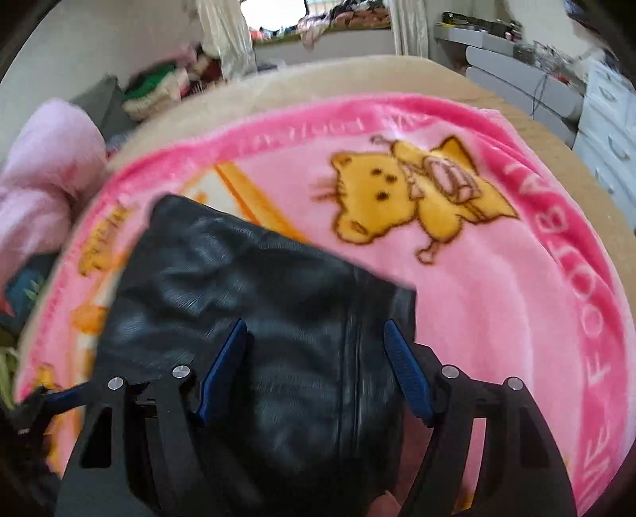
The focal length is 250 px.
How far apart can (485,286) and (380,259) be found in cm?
9.5

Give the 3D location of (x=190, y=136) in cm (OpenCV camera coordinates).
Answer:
(-38.7, -38.9, 61.7)

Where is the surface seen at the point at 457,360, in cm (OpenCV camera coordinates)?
(10.0, 6.9, 13.9)

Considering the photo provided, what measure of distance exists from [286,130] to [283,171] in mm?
147

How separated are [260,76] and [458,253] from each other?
1478 mm

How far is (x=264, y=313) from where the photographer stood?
0.14 metres

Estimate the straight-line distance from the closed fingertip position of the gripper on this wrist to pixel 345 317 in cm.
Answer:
1.7

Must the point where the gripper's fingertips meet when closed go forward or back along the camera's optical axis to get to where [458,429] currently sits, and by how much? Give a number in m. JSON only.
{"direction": "back", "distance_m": 0.085}

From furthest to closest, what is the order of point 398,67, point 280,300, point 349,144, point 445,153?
point 398,67 → point 349,144 → point 445,153 → point 280,300

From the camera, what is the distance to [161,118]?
1160mm

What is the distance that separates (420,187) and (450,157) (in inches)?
3.20

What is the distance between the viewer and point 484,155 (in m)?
0.23

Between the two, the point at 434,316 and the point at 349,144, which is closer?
the point at 434,316

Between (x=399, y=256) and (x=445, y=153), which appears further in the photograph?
(x=445, y=153)

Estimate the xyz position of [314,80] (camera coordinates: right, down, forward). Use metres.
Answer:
(0.000, -0.652, 0.705)

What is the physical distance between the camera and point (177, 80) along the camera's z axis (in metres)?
1.28

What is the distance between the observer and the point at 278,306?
141 mm

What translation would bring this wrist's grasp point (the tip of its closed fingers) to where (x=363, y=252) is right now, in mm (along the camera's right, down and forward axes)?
(41, -45, 83)

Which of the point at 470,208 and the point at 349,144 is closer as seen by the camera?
the point at 470,208

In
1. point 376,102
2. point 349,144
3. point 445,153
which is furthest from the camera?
point 376,102

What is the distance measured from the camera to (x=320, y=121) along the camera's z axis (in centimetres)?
40.4

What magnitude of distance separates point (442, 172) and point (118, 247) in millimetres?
491

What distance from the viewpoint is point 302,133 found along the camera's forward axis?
1.268 ft

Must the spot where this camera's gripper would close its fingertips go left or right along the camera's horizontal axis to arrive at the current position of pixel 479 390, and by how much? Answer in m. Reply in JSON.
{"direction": "right", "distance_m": 0.055}

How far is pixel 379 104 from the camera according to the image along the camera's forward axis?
0.40 m

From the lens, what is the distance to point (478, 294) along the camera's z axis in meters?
0.16

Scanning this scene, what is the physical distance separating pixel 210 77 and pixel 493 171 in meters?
2.32
